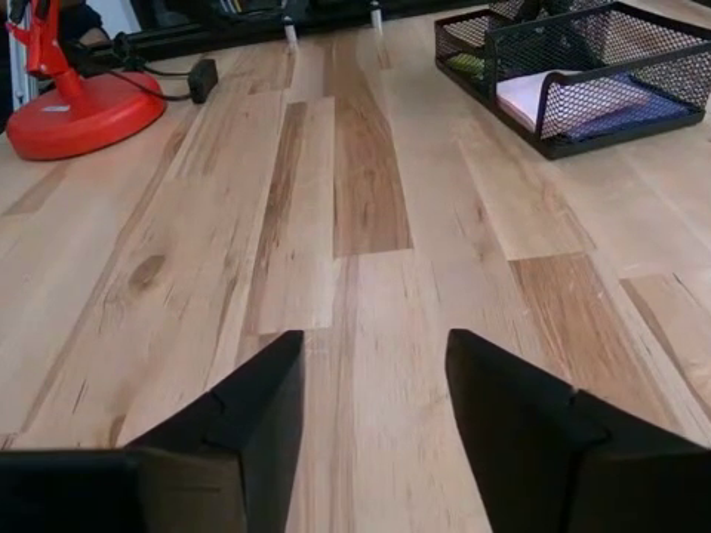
- Tell me how far into the scene the spot at pixel (611, 243) sits, measured from the camera. In m, please. Round it.
- Approx. 0.24m
- Along the viewing direction, how far away is the spot at pixel (513, 144)? In m, please. Round it.
- Approx. 0.33m
- I need the actual distance from the spot at pixel (576, 46) to the spot at pixel (368, 357), not the on-screen one. In m, please. Round it.
- Approx. 0.31m
- Looking at this photo, what's the depth of the spot at pixel (488, 404)? In m, please. Round it.
- Approx. 0.09m
- How much extra distance from the camera does the spot at pixel (523, 67) have compared with the spot at pixel (95, 407)? In m, please. Round it.
- Approx. 0.16m
- I want to know how far the spot at pixel (576, 46) is from the camera. In m, please. Round it.
- Approx. 0.37m
